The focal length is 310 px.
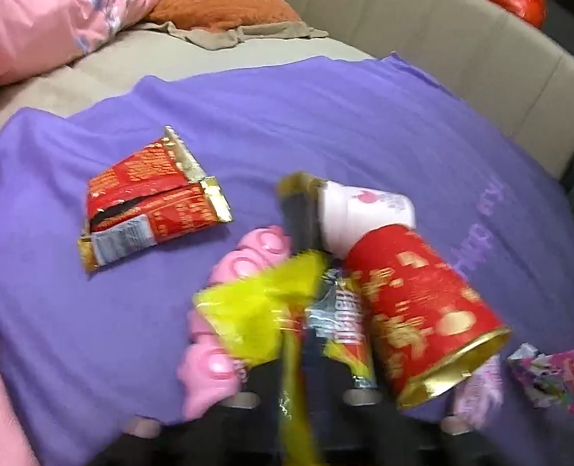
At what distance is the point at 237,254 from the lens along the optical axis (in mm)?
159

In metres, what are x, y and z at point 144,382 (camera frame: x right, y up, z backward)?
(-0.065, -0.065, -0.117)

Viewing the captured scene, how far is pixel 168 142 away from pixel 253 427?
0.171 metres

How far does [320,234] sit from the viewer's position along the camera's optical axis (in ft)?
0.559

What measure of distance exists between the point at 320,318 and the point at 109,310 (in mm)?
105

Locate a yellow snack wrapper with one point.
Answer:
[298,397]

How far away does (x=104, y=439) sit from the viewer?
3.61 inches

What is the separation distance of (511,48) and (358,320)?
864 mm

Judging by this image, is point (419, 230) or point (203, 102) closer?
point (419, 230)

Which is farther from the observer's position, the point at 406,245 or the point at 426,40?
the point at 426,40

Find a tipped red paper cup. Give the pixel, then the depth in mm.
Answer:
(420, 311), 116 mm

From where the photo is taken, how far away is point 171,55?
429mm

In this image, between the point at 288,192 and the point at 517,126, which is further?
the point at 517,126

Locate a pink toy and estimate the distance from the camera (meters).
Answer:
(211, 366), 0.116 meters

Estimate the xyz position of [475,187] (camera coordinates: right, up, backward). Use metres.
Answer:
(0.230, 0.062, -0.330)

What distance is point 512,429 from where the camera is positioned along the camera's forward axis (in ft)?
0.429

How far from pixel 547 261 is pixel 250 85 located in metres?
0.425

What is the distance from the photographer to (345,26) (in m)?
0.790

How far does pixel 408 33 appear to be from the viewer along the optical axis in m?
0.698

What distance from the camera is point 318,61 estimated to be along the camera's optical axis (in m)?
0.527
